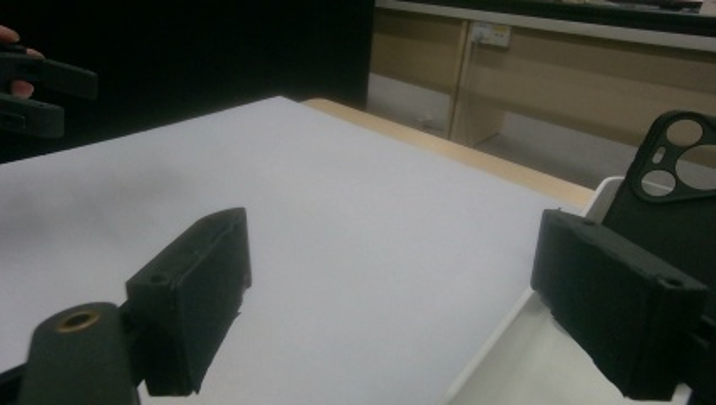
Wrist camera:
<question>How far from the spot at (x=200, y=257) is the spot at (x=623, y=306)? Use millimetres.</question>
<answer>82 millimetres</answer>
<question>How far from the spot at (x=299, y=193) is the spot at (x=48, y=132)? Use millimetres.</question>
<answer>223 millimetres</answer>
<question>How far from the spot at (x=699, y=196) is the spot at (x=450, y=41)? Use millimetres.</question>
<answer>1730 millimetres</answer>
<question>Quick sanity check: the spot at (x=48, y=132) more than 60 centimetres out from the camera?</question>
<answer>No</answer>
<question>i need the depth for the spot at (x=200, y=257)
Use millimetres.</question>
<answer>72 millimetres</answer>
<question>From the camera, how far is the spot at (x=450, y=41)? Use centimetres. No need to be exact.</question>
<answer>175 centimetres</answer>
